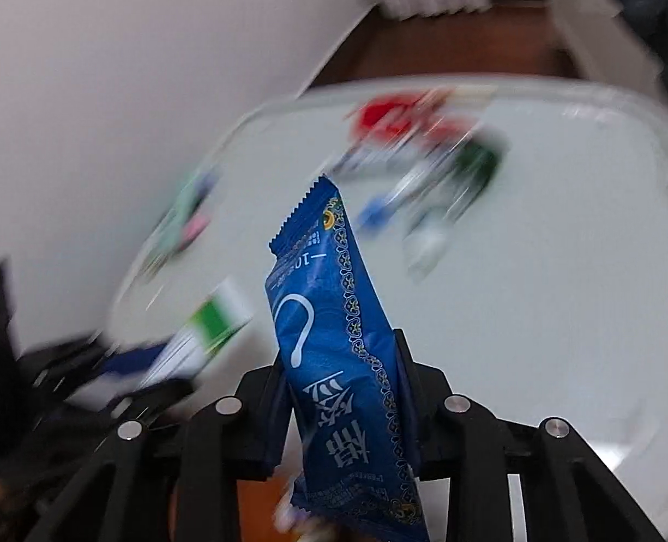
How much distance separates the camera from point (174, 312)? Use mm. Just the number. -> 334
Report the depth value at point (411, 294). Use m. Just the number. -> 0.245
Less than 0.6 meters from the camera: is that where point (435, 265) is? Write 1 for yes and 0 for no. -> 1
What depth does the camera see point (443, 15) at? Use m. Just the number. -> 1.358
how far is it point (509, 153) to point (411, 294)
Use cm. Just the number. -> 17.2
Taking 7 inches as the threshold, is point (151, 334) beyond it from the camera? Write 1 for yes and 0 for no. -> 1
